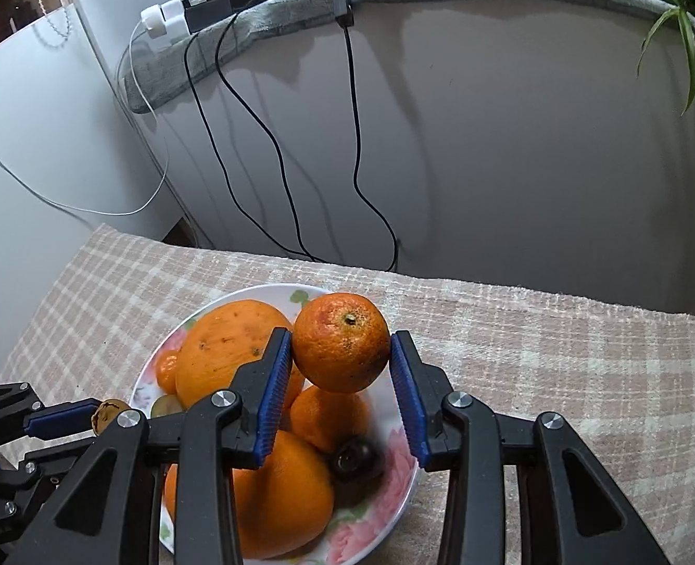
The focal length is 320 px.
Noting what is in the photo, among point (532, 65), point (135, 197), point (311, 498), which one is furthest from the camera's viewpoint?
point (135, 197)

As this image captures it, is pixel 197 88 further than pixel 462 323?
Yes

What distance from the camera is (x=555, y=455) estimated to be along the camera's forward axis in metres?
0.055

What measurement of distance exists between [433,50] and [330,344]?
0.274m

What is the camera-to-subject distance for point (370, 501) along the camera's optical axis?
118 millimetres

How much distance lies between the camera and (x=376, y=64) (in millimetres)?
261

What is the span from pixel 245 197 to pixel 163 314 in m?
0.299

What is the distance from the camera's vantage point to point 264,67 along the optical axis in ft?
0.973

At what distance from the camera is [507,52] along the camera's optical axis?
0.659ft

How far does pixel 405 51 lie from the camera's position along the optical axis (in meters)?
0.239

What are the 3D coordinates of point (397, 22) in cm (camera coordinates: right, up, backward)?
(4.8, 23.2, -21.5)

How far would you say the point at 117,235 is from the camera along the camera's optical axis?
1.228ft

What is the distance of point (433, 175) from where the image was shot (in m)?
0.345

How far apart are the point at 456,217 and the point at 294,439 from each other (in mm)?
336

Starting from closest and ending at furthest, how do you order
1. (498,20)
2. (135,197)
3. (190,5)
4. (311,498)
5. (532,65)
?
(311,498)
(498,20)
(532,65)
(190,5)
(135,197)

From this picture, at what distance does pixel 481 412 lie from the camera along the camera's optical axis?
75 mm

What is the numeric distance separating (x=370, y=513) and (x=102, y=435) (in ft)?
0.360

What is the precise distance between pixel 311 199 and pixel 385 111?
0.188 metres

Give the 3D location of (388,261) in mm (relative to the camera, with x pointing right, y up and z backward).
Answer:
(63, 32, -495)

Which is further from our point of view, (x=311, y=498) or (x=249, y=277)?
(x=249, y=277)

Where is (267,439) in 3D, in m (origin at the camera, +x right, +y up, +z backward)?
(-0.021, -0.042, -0.076)

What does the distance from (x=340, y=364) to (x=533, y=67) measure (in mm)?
289

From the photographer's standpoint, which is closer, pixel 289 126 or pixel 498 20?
pixel 498 20
